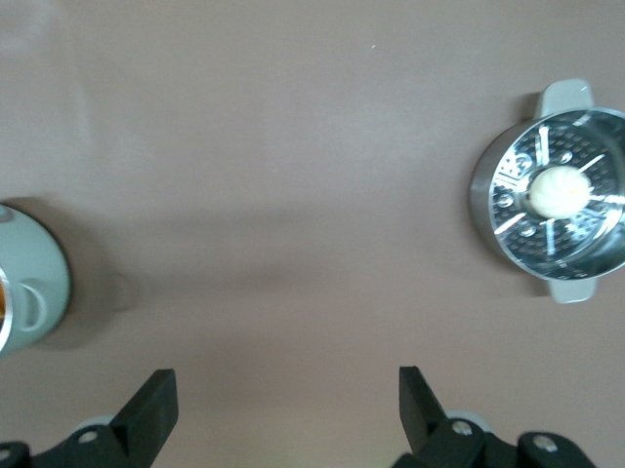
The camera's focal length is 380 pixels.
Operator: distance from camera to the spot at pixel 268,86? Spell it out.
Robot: fifty-six centimetres
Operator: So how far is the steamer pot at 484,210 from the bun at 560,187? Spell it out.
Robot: twelve centimetres
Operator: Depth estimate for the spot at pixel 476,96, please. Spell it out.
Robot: fifty-five centimetres
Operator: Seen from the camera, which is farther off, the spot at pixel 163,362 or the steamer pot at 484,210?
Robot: the spot at pixel 163,362
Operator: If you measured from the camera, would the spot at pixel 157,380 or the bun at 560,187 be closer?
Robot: the spot at pixel 157,380
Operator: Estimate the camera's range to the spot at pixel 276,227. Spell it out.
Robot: sixty centimetres
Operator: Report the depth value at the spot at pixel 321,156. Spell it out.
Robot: fifty-eight centimetres
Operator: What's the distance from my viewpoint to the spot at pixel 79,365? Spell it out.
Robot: sixty-six centimetres
